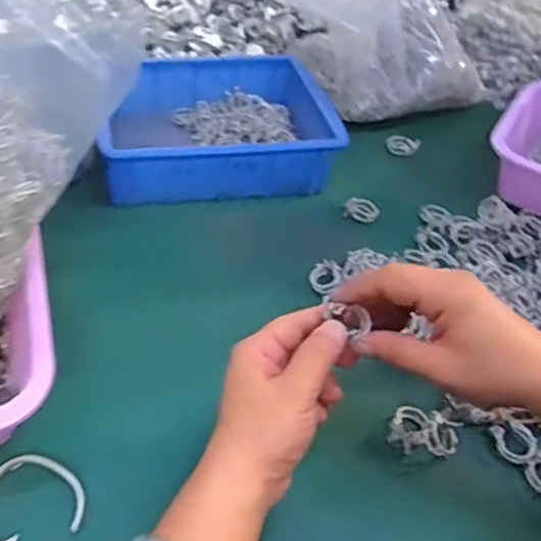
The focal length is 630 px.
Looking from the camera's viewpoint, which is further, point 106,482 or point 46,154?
point 106,482

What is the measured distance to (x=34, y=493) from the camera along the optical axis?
1.348 feet

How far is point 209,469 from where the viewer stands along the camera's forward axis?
362 millimetres

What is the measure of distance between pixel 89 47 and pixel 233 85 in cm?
21.3

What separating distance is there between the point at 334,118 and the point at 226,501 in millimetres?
401

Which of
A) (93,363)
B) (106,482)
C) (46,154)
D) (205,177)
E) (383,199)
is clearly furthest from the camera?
(383,199)

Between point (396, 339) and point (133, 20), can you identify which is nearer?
point (396, 339)

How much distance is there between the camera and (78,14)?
81.8 centimetres

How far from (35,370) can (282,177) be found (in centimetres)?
32.9

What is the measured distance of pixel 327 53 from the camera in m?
0.72

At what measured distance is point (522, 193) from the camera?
2.184ft

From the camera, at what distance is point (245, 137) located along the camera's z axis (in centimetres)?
68.6

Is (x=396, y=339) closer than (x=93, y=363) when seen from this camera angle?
Yes

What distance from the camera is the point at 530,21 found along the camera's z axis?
32.79 inches

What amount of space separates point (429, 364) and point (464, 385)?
0.02 meters

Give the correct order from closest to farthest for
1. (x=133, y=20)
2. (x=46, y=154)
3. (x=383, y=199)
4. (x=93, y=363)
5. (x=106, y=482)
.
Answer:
(x=46, y=154) → (x=106, y=482) → (x=93, y=363) → (x=383, y=199) → (x=133, y=20)

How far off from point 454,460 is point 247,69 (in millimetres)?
447

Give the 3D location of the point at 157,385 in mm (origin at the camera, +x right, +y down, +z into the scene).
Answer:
(-87, 84, 490)

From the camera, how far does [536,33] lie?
835 millimetres

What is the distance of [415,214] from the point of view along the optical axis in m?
0.66

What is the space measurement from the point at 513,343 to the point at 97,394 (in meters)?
0.28

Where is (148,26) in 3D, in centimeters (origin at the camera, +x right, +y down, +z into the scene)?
(-16.0, -32.2, 78.5)

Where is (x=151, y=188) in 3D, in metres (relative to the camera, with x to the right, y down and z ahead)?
(-0.114, -0.079, 0.593)
